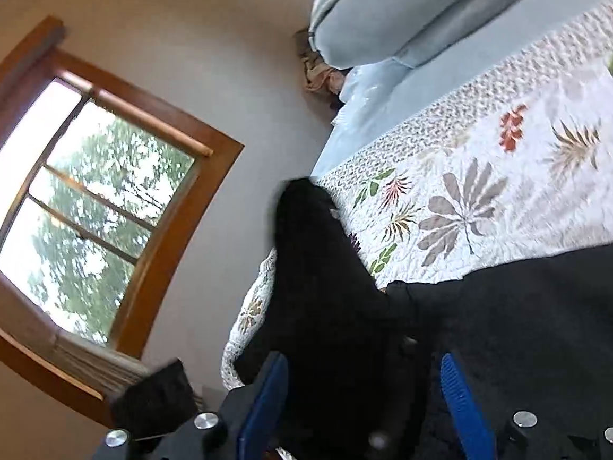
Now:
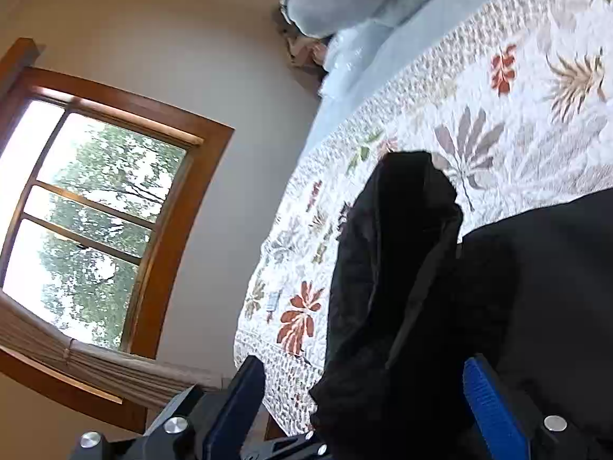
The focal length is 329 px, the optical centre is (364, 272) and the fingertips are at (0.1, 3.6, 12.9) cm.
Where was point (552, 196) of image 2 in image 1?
[542, 247]
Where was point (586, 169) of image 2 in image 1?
[572, 226]
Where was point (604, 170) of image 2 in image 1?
[587, 229]
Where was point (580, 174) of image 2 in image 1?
[567, 231]
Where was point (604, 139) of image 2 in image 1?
[590, 202]
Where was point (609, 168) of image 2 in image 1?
[591, 228]
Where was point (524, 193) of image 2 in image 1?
[518, 242]
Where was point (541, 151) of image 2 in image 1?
[536, 207]
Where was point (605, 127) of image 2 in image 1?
[593, 192]
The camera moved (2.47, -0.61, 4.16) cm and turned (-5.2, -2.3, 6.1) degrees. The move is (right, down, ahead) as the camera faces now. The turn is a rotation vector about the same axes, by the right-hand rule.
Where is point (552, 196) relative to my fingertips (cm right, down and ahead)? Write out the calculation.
In image 1: (542, 247)
Lens distortion: too large to triangulate
Depth ≈ 21.7 cm
Right of the camera ≈ 14.4 cm
Down from the camera ≈ -5.8 cm
Offset = (right, down, depth) − fingertips = (14.4, -5.8, 21.7) − (0.1, 3.6, 12.9) = (14.3, -9.4, 8.8) cm
Is that point where the fingertips would close? no
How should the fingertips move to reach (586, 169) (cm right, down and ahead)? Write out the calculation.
In image 1: (572, 226)
Lens distortion: too large to triangulate
Depth ≈ 19.0 cm
Right of the camera ≈ 16.1 cm
Down from the camera ≈ -7.5 cm
Offset = (right, down, depth) − fingertips = (16.1, -7.5, 19.0) − (0.1, 3.6, 12.9) = (16.0, -11.1, 6.1) cm
Is that point where the fingertips would close? no
